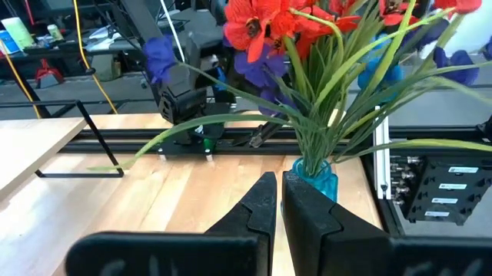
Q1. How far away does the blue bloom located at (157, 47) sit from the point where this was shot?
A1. 44.5 centimeters

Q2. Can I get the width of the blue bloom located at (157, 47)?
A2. 4.9 centimeters

